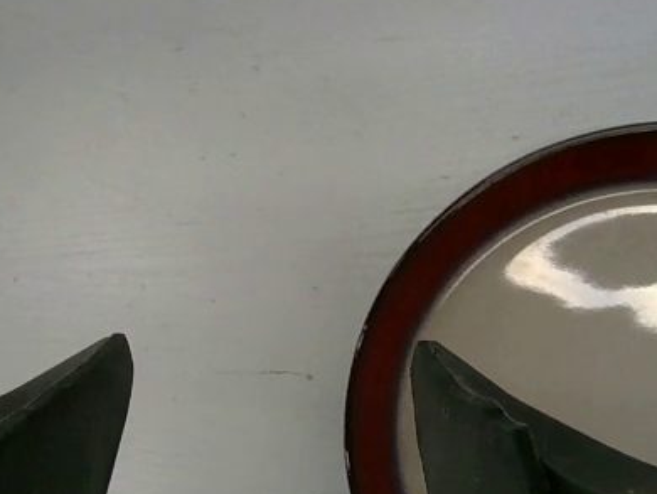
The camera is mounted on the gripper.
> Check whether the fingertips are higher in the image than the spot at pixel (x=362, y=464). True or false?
True.
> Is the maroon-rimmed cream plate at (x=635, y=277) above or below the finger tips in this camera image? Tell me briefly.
In the camera image, the maroon-rimmed cream plate at (x=635, y=277) is above the finger tips.
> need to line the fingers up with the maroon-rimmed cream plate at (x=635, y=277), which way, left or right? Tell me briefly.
Should be right.
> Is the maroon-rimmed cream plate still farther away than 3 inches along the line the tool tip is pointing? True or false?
False.
